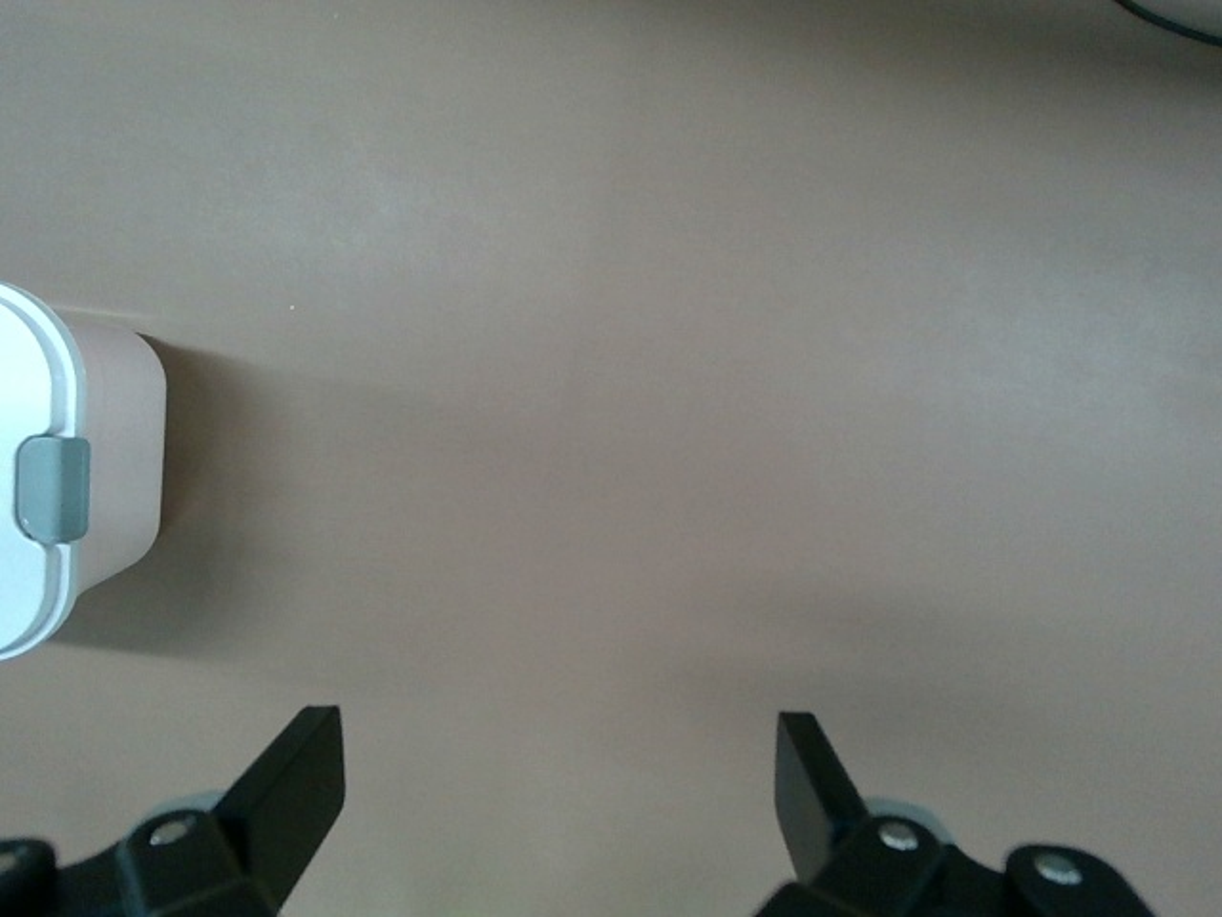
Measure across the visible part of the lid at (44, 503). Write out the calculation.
Actual size ≈ 20.7 cm
Endpoints: (44, 306), (44, 639)
Size in the image = 639 − 306 = 333 px
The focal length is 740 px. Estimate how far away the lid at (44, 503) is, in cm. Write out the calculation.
Distance = focal length × actual size ÷ size in the image = 740 × 20.7 ÷ 333 = 46.0 cm
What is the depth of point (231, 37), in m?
0.558
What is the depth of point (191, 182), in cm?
57.0
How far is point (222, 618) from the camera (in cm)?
61.0
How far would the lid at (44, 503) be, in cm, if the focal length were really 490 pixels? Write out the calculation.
Distance = focal length × actual size ÷ size in the image = 490 × 20.7 ÷ 333 = 30.5 cm
